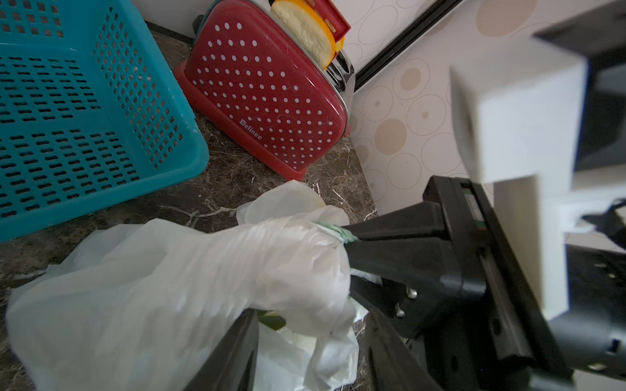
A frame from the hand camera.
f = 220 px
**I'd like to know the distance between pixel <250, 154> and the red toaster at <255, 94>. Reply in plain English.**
The actual distance between pixel <250, 154> and the red toaster at <255, 94> is close to 12.4 cm.

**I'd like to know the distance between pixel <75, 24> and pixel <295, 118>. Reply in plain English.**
The actual distance between pixel <75, 24> and pixel <295, 118> is close to 28.8 cm.

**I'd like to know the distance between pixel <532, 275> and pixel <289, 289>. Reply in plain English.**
The actual distance between pixel <532, 275> and pixel <289, 289> is close to 9.2 cm.

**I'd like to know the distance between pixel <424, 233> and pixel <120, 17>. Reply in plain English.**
The actual distance between pixel <424, 233> and pixel <120, 17> is close to 37.4 cm.

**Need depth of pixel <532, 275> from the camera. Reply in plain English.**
Relative to the camera, pixel <532, 275> sits at a depth of 8.4 cm.

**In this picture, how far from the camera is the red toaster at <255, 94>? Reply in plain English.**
The range from the camera to the red toaster at <255, 94> is 33.3 cm.

